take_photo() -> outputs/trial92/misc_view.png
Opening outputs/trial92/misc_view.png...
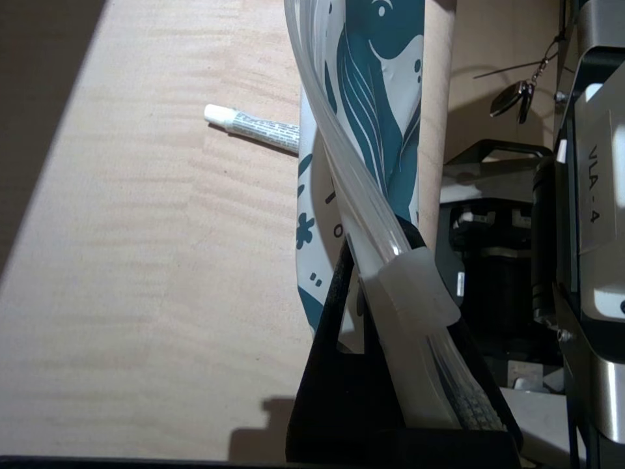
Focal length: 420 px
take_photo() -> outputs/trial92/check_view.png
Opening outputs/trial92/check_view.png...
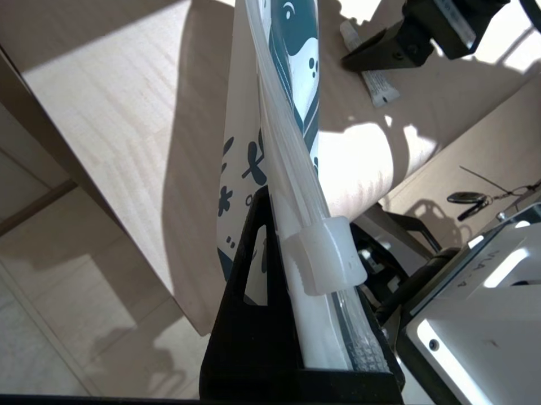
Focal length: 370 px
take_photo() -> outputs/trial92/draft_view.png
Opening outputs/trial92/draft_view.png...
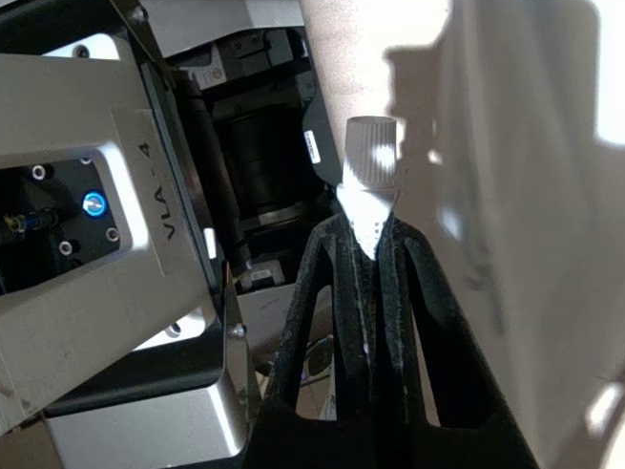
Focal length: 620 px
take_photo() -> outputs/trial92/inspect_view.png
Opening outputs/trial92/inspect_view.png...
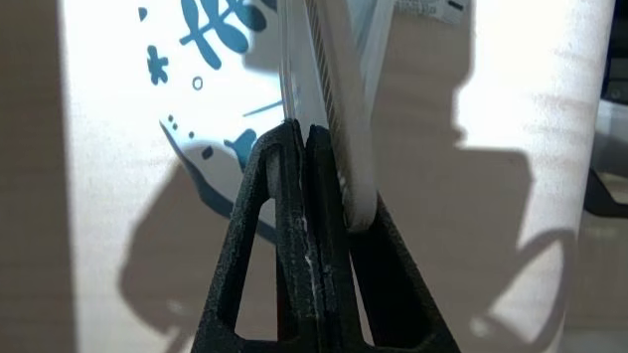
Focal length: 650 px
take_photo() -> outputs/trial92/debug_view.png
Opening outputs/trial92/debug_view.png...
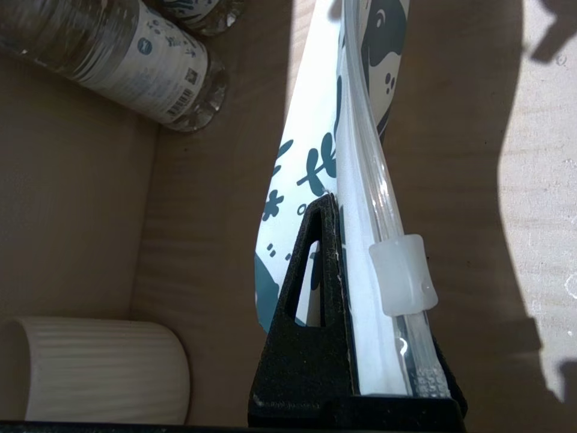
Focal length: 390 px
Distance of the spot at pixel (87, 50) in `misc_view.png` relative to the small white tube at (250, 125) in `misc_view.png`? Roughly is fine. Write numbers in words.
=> eleven centimetres
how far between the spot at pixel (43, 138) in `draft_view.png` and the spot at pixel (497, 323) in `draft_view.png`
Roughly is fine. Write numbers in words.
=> twenty-two centimetres
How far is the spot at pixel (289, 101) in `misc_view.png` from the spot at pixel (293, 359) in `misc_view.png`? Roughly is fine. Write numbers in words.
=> fourteen centimetres
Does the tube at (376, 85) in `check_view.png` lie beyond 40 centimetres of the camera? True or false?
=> false
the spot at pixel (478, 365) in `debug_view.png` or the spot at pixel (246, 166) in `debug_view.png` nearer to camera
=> the spot at pixel (478, 365) in `debug_view.png`
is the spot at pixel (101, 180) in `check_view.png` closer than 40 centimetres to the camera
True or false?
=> true
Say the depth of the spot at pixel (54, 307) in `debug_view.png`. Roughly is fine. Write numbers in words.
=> twenty-eight centimetres
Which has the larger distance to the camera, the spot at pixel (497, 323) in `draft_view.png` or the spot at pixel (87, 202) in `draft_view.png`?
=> the spot at pixel (87, 202) in `draft_view.png`
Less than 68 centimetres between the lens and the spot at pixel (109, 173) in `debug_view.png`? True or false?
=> true
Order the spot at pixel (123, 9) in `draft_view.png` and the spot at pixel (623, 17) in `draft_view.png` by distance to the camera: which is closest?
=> the spot at pixel (623, 17) in `draft_view.png`
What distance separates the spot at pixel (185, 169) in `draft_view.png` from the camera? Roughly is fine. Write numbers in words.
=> forty-two centimetres
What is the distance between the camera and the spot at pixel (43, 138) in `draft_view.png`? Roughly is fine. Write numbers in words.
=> twenty-nine centimetres
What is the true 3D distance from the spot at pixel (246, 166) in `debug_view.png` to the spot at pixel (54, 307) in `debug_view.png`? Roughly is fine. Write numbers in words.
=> seventeen centimetres
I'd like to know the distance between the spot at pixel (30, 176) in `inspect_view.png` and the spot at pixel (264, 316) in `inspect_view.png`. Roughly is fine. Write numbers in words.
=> eleven centimetres
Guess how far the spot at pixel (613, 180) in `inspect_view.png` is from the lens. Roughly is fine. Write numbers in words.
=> eighty centimetres
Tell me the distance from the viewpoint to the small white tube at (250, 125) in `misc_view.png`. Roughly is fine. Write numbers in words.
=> twenty-two centimetres
